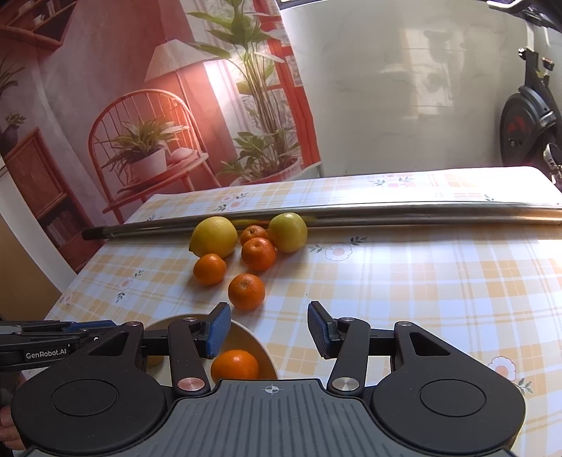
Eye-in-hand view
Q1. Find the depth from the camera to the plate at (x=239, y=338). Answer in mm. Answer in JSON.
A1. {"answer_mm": 218}

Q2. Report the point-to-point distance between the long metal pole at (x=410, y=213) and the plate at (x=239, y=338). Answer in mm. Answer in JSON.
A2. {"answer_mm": 231}

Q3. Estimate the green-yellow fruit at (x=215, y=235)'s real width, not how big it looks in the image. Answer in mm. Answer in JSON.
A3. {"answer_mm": 59}

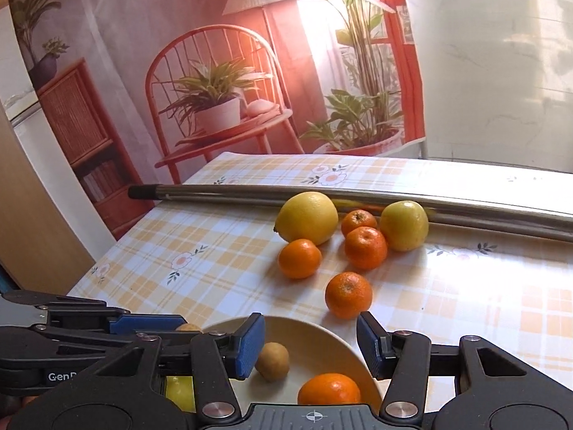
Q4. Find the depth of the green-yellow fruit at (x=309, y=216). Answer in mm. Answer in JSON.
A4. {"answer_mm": 293}

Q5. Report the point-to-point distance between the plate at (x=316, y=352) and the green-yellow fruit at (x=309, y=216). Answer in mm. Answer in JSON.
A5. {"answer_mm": 130}

